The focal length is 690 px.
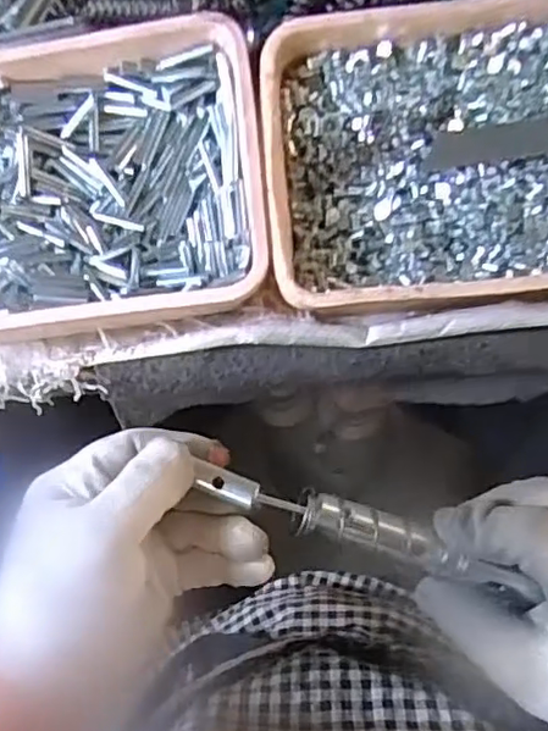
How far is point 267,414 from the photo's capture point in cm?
92.4

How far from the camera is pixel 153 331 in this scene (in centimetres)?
38.0

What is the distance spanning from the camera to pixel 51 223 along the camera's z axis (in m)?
0.38

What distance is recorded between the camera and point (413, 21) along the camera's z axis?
0.37 m

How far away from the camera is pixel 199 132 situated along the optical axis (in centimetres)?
39.0

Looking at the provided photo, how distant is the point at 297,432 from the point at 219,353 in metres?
0.57

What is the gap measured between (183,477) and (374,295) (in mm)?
128

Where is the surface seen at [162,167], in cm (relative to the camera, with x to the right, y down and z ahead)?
(-5.9, -9.8, 38.8)

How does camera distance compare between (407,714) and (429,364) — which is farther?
(429,364)

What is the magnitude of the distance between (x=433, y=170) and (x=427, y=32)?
62 mm

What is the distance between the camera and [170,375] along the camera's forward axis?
0.38 m

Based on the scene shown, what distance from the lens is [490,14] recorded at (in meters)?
0.37

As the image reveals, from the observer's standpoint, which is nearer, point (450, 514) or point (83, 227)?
point (450, 514)

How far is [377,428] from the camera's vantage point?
91.8cm

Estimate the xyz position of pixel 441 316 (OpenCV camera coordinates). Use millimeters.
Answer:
(82, -20, 364)

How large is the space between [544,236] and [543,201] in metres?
0.02

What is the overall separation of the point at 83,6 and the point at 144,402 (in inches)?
8.22

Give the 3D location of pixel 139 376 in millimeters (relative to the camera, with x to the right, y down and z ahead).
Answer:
(-73, 8, 376)

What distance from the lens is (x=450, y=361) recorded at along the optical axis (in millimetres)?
378

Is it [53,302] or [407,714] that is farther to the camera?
[53,302]

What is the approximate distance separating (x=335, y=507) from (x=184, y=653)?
0.693ft
